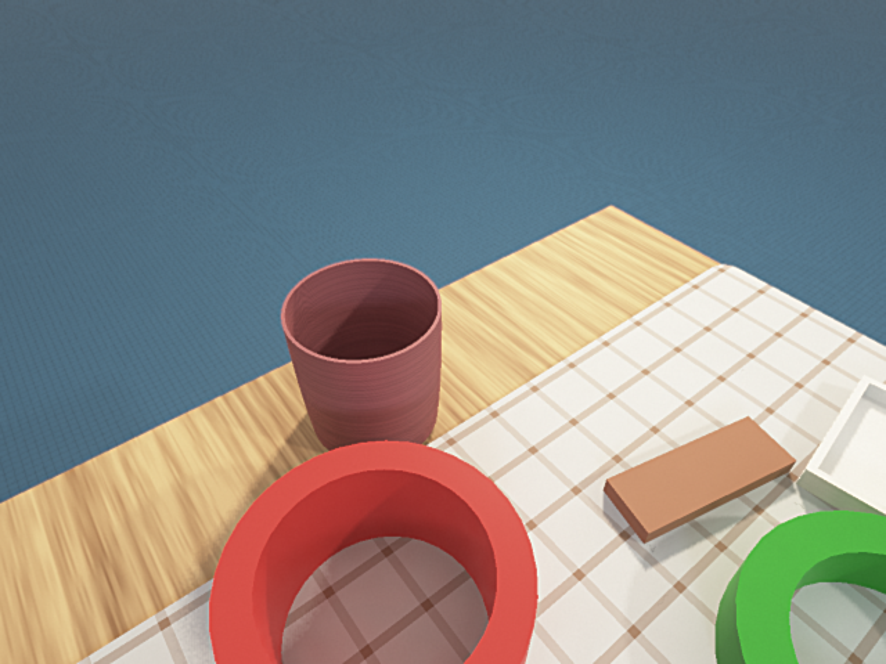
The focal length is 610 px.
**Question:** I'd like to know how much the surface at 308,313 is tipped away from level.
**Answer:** approx. 89 degrees

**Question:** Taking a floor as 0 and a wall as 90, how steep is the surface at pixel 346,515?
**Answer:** approx. 90 degrees

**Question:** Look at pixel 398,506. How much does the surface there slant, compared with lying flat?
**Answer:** approx. 90 degrees

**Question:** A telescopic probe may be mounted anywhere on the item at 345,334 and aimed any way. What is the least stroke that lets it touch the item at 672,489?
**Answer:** approx. 3.2 inches

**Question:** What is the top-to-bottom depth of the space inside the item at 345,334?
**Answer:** approx. 2.5 inches

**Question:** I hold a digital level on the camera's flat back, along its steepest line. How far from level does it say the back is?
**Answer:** approx. 47 degrees

